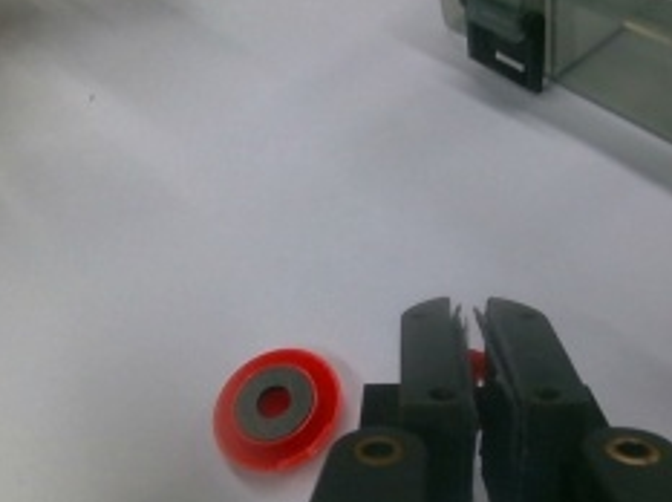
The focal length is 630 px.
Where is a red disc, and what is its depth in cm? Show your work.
Pixel: (278, 405)
Endpoints: (217, 409), (338, 409)
Size in the image = 338 − 217 = 121 px
True size ≈ 2.7 cm
Distance = focal length × true size ÷ size in the image = 630 × 2.7 ÷ 121 = 14.1 cm
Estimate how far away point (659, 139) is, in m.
0.167
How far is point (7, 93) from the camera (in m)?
0.241
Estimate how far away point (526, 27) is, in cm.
16.4
